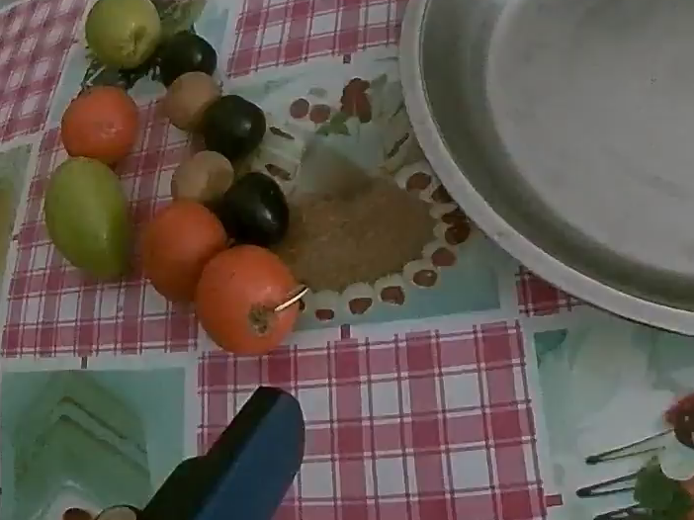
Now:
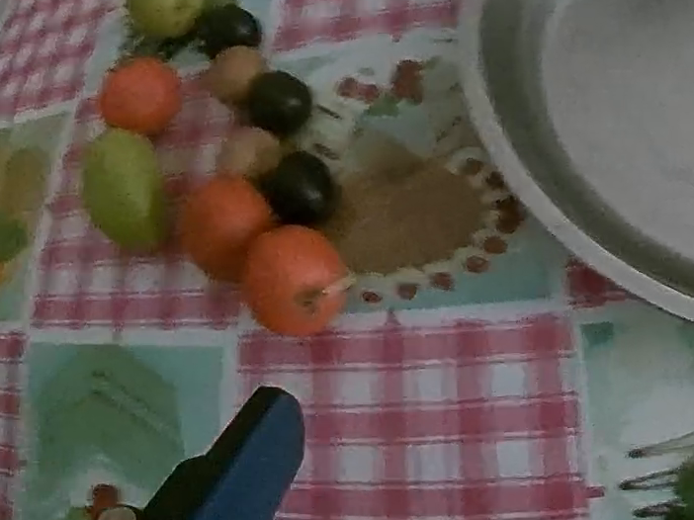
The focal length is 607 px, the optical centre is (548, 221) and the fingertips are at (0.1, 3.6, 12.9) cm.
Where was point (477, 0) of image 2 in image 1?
[419, 18]
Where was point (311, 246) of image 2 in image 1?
[264, 266]
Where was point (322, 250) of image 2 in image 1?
[275, 269]
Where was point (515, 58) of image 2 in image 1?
[458, 73]
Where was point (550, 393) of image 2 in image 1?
[504, 402]
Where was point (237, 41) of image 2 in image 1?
[193, 67]
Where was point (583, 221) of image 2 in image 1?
[530, 230]
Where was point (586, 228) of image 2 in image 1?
[533, 237]
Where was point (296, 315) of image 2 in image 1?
[250, 335]
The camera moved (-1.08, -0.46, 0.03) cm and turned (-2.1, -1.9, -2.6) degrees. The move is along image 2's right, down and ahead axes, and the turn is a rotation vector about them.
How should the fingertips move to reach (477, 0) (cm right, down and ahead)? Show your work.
In image 1: (419, 18)
Lens distortion: too large to triangulate
Estimated depth ≈ 21.2 cm
Right of the camera ≈ -2.6 cm
Down from the camera ≈ -8.2 cm
Offset = (right, down, depth) − fingertips = (-2.6, -8.2, 21.2) − (0.1, 3.6, 12.9) = (-2.7, -11.8, 8.3) cm
Between the fingers? no
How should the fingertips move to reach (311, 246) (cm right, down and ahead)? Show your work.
In image 1: (264, 266)
Lens distortion: too large to triangulate
Estimated depth ≈ 18.1 cm
Right of the camera ≈ -7.5 cm
Down from the camera ≈ 0.8 cm
Offset = (right, down, depth) − fingertips = (-7.5, 0.8, 18.1) − (0.1, 3.6, 12.9) = (-7.6, -2.8, 5.2) cm
Between the fingers? no
